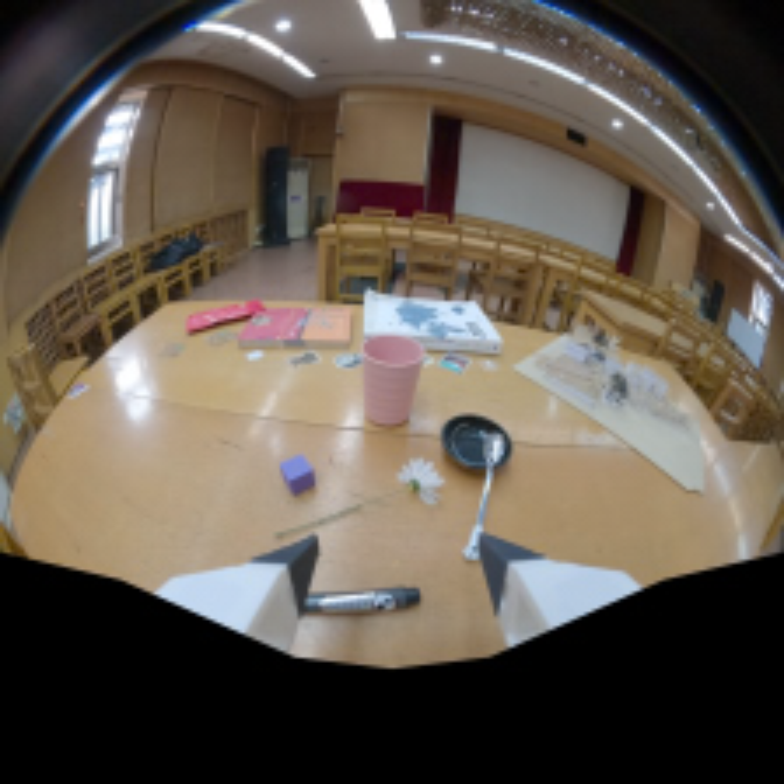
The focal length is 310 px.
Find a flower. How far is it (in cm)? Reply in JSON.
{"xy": [421, 481], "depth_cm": 32.1}
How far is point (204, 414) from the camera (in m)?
0.396
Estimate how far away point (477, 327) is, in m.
0.629
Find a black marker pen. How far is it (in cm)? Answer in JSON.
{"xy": [376, 600], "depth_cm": 21.5}
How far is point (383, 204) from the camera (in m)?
4.988
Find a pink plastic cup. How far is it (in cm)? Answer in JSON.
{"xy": [386, 372], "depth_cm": 36.0}
